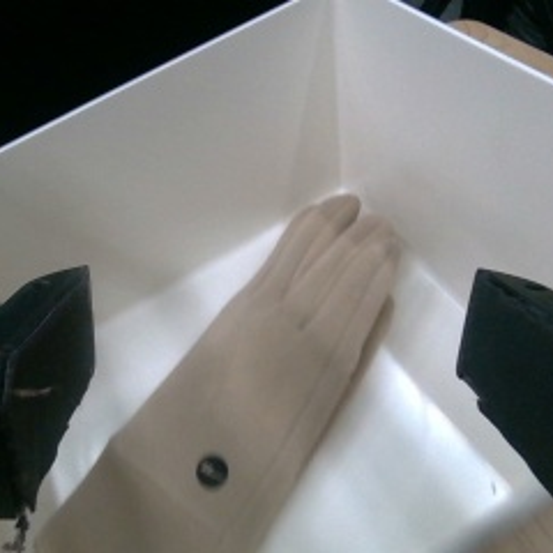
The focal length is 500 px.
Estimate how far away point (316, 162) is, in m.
0.32
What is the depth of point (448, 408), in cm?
24.8
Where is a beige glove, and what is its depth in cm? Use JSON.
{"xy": [270, 355], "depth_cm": 24.7}
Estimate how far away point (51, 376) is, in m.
0.08
